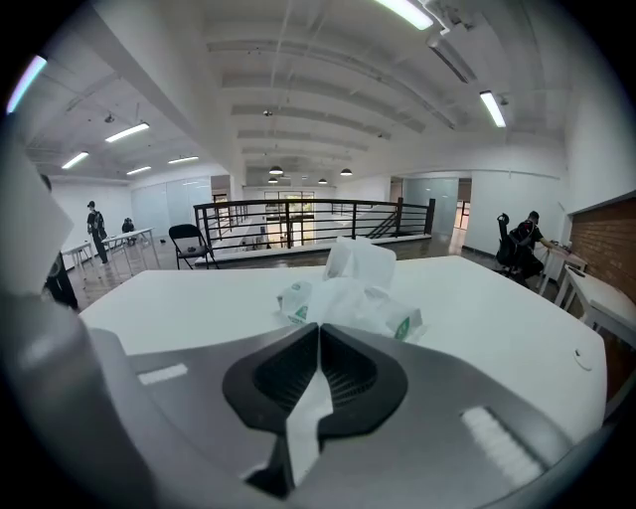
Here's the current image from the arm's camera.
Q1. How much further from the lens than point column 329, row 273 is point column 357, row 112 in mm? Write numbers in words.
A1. three thousand fifty millimetres

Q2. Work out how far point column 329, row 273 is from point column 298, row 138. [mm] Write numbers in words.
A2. five thousand nine hundred eighty-six millimetres

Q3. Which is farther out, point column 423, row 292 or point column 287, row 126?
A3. point column 287, row 126

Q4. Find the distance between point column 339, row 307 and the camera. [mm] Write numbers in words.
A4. one hundred twenty-seven millimetres

